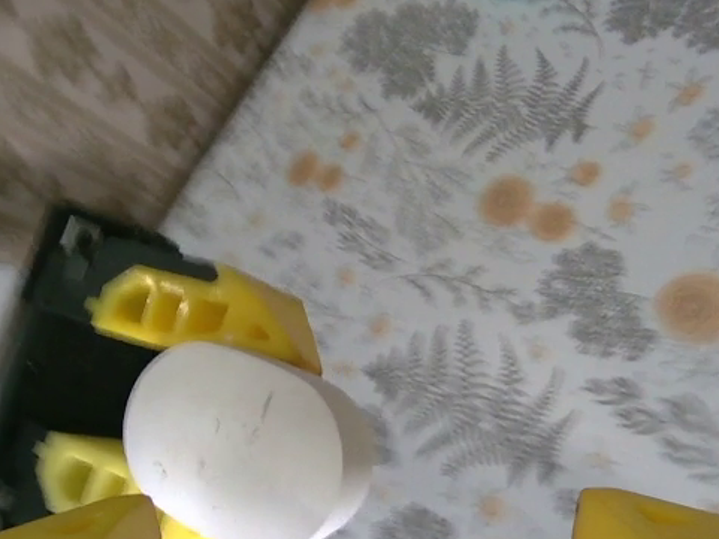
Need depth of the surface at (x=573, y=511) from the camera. 323 mm
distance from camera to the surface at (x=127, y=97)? 657 mm
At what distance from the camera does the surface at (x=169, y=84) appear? 681 mm
